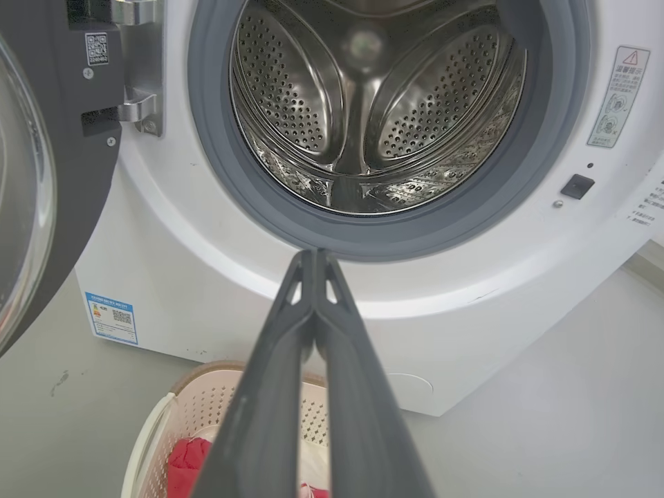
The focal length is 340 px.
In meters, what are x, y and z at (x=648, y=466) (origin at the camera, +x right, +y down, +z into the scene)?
(0.660, 0.455, 0.702)

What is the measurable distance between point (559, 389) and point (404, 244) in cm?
67.8

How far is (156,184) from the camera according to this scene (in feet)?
1.209

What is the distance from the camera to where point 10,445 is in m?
0.434

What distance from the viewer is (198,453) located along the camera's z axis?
44.9cm

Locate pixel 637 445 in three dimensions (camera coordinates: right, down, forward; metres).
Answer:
(0.663, 0.427, 0.737)

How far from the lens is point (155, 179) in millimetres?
365

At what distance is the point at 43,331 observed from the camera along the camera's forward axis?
55.0 centimetres

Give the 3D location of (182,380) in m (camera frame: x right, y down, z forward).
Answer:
(-0.183, 0.162, 0.414)

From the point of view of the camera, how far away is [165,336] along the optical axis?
52.7 centimetres

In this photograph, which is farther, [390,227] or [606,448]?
[606,448]

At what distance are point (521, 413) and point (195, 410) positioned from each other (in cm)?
64.1

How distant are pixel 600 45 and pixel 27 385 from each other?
797 millimetres

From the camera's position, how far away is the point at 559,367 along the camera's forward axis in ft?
2.767

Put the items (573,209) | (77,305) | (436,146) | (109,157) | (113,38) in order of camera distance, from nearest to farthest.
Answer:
(113,38) < (109,157) < (573,209) < (77,305) < (436,146)

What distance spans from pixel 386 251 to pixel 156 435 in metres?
0.329

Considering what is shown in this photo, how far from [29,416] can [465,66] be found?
91.8 centimetres

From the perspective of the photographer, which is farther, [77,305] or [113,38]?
[77,305]

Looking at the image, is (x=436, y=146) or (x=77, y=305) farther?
(x=436, y=146)

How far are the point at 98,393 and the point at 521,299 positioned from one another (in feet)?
2.020

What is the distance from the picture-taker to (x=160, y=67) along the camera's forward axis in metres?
0.288

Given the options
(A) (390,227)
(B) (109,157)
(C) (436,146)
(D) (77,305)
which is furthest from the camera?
(C) (436,146)

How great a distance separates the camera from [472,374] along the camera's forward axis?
20.74 inches
